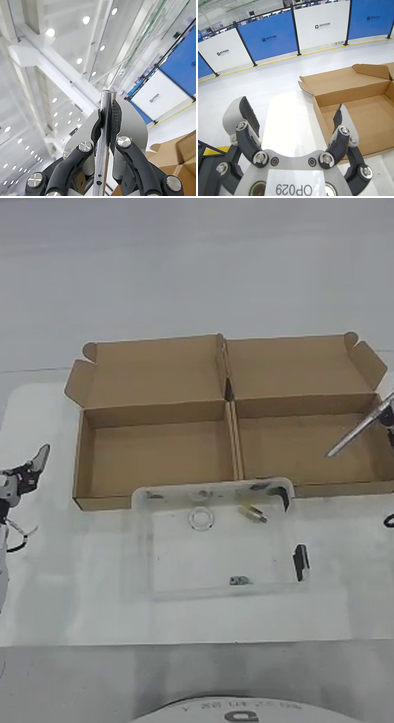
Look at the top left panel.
> Give the depth of point (192, 103) relative to the camera. (in feet) A rough figure will do. Write numbers in words.
nine feet
> Could you estimate how far point (158, 138) is from the camera in feet? A rough figure will do. Write numbers in words.
ten feet
> Please verify whether the lens is less than 20 feet from point (159, 138).
yes
> Please compare point (178, 56) and point (91, 123) and say which is nearer to the camera.
point (91, 123)
> how far is point (186, 182) from point (192, 103) in real life
(in feet) A rough figure will do. Write numbers in words.
ten feet
> Is point (186, 182) nearer than 2.1 feet to the camera or not?
yes
> How far does the camera sit from point (173, 74) in feet? A rough figure will do. Write numbers in words.
ten feet
> Work out how far point (178, 56) is from point (91, 123). (in feet) A rough figure will do. Write numbers in words.
eleven feet
